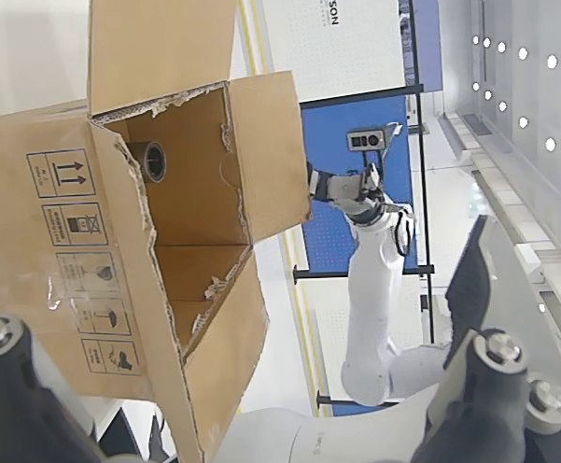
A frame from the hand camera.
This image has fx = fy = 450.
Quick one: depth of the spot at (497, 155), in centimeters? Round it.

730 centimeters

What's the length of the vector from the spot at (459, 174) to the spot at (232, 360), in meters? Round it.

7.09 meters

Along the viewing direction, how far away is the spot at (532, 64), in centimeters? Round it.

683 centimeters

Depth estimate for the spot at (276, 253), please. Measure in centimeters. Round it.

364 centimeters

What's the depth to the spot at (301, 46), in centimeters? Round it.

310 centimeters

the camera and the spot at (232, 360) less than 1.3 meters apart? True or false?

True

